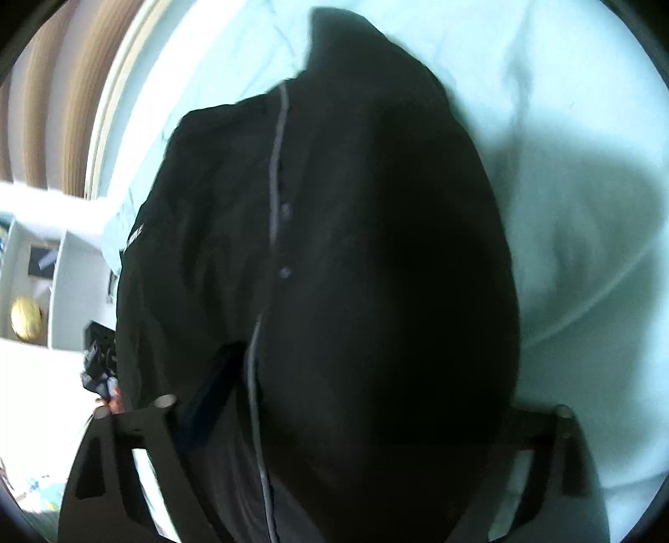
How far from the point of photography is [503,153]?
8.1 cm

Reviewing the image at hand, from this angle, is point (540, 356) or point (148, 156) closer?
point (540, 356)

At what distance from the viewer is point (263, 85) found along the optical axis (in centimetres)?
23.7

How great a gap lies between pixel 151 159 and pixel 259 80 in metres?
0.480

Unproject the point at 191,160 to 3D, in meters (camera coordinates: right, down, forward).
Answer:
(-0.110, -0.094, 0.161)

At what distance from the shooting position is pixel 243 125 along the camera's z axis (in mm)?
155

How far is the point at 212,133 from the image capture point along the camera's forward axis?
0.159 meters

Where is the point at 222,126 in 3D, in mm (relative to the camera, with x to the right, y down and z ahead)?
(-86, -119, 158)

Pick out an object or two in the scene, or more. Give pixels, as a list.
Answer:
- bedspread [586,208]
- yellow ball [25,318]

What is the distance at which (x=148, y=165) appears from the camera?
0.528 m

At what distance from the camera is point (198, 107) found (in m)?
0.351

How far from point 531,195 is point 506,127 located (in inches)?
1.39

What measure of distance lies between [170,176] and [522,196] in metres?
0.225

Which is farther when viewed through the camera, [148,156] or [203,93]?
[148,156]

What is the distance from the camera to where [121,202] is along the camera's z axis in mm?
676

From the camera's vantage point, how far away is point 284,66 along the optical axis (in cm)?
21.3

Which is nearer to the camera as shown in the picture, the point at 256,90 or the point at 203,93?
the point at 256,90
